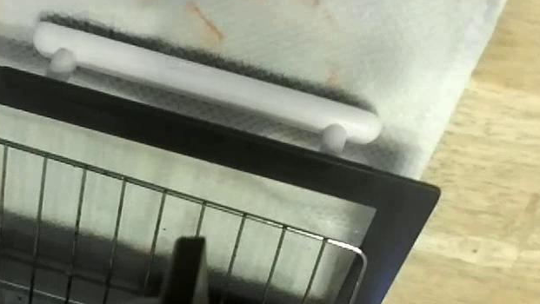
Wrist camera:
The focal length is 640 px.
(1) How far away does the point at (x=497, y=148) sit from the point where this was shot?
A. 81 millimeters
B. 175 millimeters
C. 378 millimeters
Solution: C
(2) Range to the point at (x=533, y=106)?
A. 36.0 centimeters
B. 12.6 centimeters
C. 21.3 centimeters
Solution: A
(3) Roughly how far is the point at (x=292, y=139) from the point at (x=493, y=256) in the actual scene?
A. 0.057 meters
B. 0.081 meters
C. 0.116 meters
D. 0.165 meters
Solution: D
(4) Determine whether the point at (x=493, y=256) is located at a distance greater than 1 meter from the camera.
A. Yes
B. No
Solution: B
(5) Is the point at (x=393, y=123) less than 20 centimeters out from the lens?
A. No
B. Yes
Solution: A
